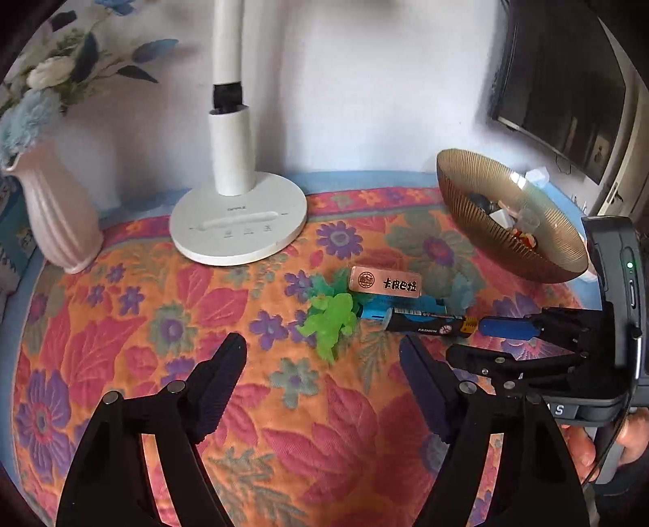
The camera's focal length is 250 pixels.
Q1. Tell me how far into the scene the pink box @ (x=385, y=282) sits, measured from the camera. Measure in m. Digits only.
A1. 0.181

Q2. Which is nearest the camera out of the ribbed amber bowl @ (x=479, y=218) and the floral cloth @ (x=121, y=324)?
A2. floral cloth

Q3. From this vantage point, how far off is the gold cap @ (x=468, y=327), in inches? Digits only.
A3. 7.0

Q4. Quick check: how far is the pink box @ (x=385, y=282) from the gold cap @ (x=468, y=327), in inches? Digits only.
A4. 3.3

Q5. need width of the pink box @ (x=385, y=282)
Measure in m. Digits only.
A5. 0.019

